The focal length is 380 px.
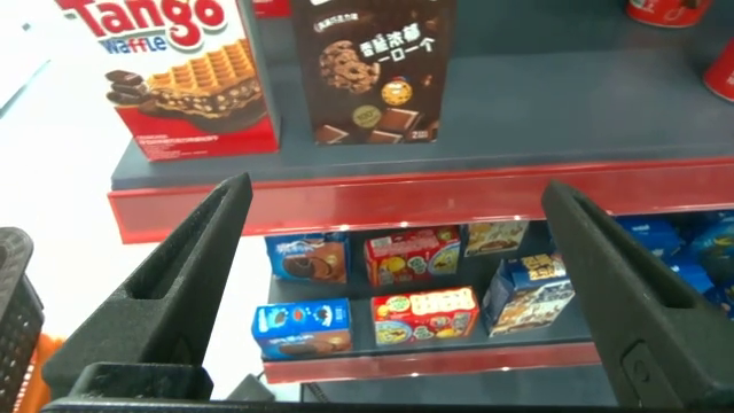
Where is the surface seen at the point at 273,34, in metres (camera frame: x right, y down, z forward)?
(-0.084, -0.160, 0.339)

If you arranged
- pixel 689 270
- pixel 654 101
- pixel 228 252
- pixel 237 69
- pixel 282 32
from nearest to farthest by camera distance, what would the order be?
pixel 228 252
pixel 237 69
pixel 654 101
pixel 282 32
pixel 689 270

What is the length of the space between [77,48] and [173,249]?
167 millimetres

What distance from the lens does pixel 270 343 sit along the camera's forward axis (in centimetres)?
48.2

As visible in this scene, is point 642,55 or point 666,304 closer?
point 666,304

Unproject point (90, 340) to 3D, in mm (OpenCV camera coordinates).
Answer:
(-51, 24, 69)

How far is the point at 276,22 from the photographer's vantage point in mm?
356

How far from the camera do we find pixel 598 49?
31.1cm

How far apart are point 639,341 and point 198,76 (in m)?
0.22

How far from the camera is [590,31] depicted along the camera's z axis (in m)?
0.33

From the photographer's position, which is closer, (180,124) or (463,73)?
(180,124)

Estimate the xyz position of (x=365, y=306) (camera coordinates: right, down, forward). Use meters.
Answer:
(-0.001, 0.142, 0.564)

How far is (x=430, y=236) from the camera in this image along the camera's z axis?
1.789 ft

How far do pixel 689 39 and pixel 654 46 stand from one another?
0.112 feet

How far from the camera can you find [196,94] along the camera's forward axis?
8.43 inches

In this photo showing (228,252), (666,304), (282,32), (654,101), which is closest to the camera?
(666,304)

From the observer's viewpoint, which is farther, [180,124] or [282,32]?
[282,32]

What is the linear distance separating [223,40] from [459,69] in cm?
18.4

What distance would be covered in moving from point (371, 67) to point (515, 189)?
0.12m

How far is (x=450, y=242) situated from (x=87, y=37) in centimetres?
45.8

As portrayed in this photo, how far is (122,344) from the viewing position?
6.9 centimetres

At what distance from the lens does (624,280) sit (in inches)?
3.36

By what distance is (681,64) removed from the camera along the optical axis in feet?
0.96
